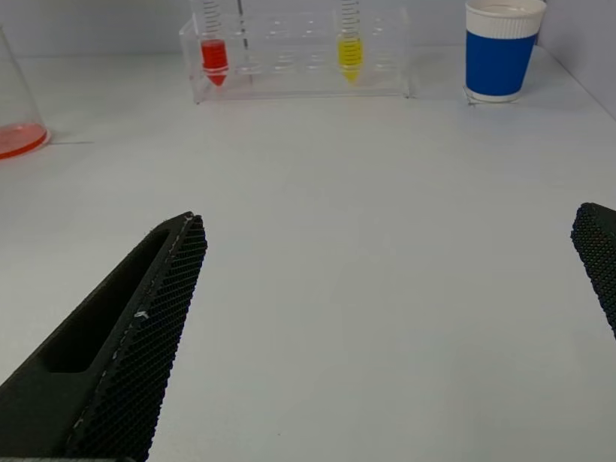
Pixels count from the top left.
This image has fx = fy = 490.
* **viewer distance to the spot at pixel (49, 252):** 359 mm
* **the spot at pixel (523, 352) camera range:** 254 mm
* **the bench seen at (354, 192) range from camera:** 391 mm
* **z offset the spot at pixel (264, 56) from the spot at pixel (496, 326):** 364 mm
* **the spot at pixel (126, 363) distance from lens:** 84 mm
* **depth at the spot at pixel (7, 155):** 480 mm
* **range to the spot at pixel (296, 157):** 442 mm
